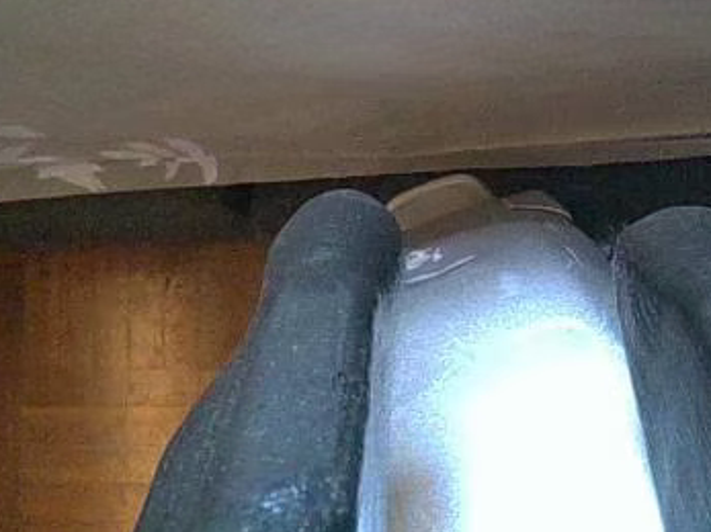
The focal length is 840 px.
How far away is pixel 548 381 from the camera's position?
0.111m

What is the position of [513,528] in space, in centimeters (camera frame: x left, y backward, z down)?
(-1.9, -10.1, 3.2)

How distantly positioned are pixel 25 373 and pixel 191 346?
0.143 m

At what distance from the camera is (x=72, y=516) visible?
27.15 inches

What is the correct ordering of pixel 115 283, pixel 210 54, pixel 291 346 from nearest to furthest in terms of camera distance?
pixel 291 346 < pixel 210 54 < pixel 115 283

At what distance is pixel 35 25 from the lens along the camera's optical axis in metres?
0.179

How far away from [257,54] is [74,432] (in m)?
0.569

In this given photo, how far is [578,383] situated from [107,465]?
633 millimetres

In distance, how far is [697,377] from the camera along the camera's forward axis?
68mm

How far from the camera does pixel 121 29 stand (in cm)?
17.9

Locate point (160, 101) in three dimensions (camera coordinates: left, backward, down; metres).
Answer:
(0.050, -0.218, -0.043)

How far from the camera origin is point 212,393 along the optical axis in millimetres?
69

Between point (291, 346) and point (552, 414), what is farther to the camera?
point (552, 414)

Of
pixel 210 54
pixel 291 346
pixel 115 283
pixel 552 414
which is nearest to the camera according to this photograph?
pixel 291 346

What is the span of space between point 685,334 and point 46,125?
8.10 inches

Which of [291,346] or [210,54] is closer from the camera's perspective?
[291,346]

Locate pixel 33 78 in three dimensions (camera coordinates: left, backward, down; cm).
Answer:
(7.7, -20.4, -4.5)

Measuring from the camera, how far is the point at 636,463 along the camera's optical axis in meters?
0.092

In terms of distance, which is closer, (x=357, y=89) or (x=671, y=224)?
(x=671, y=224)

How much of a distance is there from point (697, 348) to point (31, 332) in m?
0.698

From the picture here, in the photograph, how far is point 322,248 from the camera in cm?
8.0

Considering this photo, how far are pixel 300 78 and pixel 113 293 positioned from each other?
0.518 m

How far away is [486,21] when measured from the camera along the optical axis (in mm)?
171
